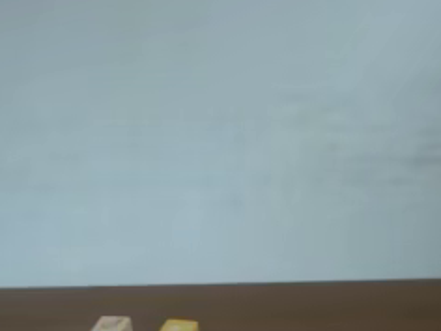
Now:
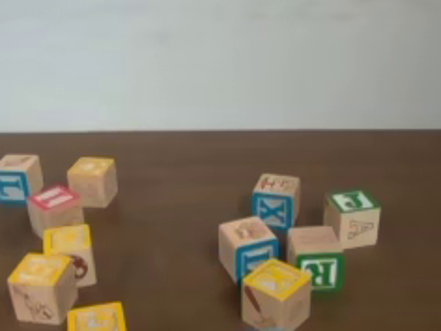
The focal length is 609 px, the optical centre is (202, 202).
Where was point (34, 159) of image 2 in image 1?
[126, 321]
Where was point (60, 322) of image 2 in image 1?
out of view
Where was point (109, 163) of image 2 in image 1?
[193, 326]
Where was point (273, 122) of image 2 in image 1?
[341, 273]
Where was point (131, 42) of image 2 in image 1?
[209, 207]
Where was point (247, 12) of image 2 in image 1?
[312, 179]
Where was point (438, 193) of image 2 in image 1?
out of view
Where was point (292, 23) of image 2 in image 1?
[354, 187]
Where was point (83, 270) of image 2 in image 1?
out of view
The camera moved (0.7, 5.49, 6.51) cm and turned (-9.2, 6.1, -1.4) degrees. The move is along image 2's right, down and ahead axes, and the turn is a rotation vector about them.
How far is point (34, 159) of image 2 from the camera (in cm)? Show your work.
In image 1: (126, 321)
Lens distortion: small
Corrected for the turn = (126, 321) rotated by (9.2, -6.1, 1.4) degrees = (59, 220)
Shift in y = 220 - 159 = 61 px
Pixels from centre = 220 - 202 = 18 px
Depth = (focal length * move down - pixels from centre * move ahead) / shift = (609 * 5.49 - 18 * 6.51) / 61 = (3343.41 - 117.18) / 61 = 3226.23 / 61 = 52.9 cm
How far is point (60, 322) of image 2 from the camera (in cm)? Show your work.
In image 1: out of view, so can't triangulate
Depth by eye ~ 37.9 cm
